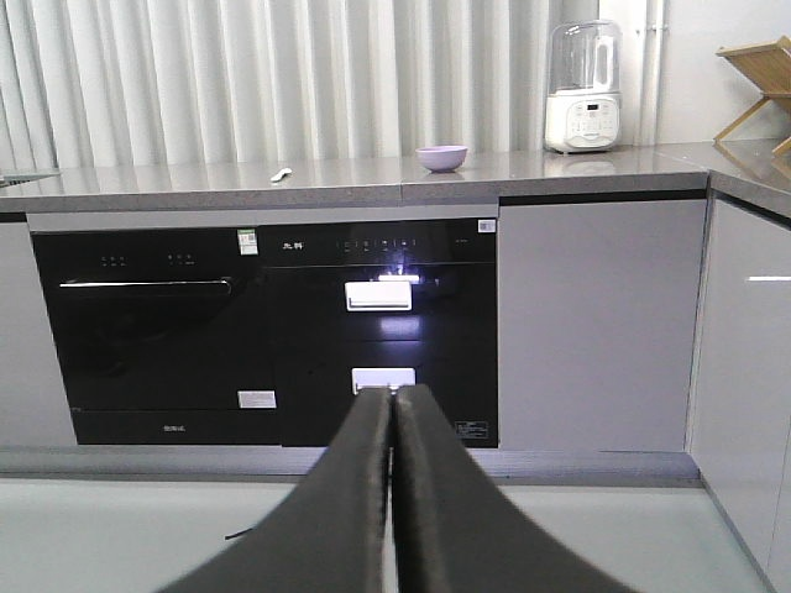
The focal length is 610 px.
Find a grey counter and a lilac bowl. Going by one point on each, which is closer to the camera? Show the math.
Grey counter: pixel (570, 176), depth ≈ 138.9 cm
Lilac bowl: pixel (440, 158), depth ≈ 153.1 cm
Depths: 138.9 < 153.1
Closer to the camera: grey counter
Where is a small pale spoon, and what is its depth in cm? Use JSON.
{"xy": [281, 173], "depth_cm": 165.9}
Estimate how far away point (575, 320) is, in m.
1.491
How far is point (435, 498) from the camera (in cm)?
7.8
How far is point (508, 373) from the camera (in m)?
1.556
